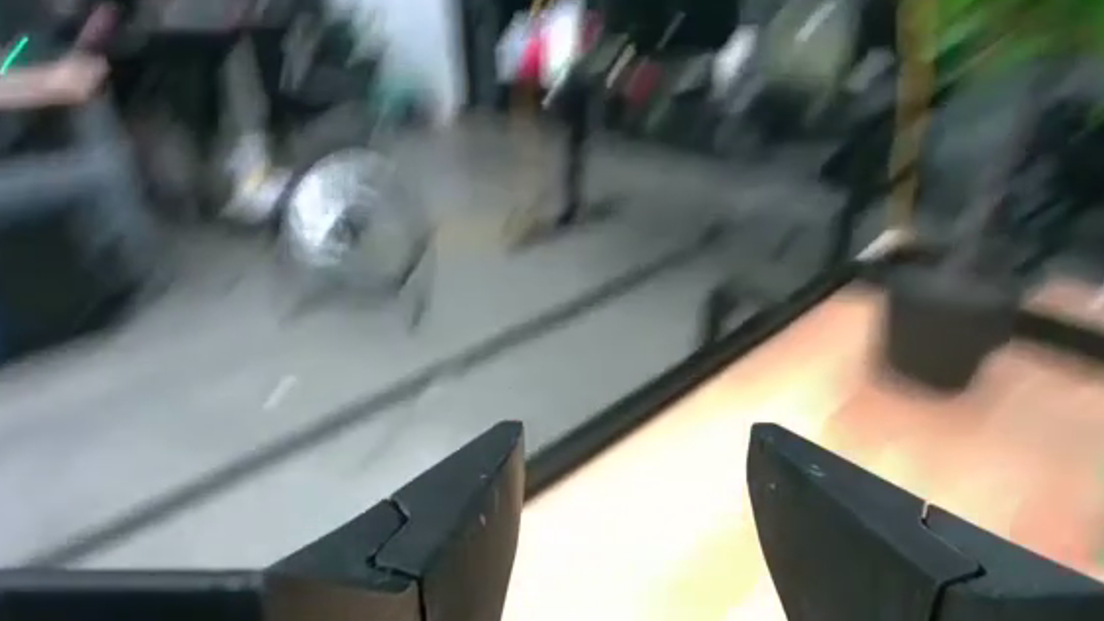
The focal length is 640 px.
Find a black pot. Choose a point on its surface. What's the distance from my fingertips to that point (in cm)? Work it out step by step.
Where the fingertips would meet: at (634, 449), depth ≈ 11.0 cm
Black pot: at (951, 311), depth ≈ 49.0 cm
Ahead = object depth − fingertip depth = 49.0 − 11.0 = 38.0 cm
Right of the fingertips ≈ 28.2 cm
Down from the fingertips ≈ -4.0 cm
Total distance = √(ahead² + right² + down²) = √(38.0² + 28.2² + (-4.0)²) = 47.5 cm
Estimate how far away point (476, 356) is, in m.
2.123
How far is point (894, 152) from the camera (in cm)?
212.7
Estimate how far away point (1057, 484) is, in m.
0.452
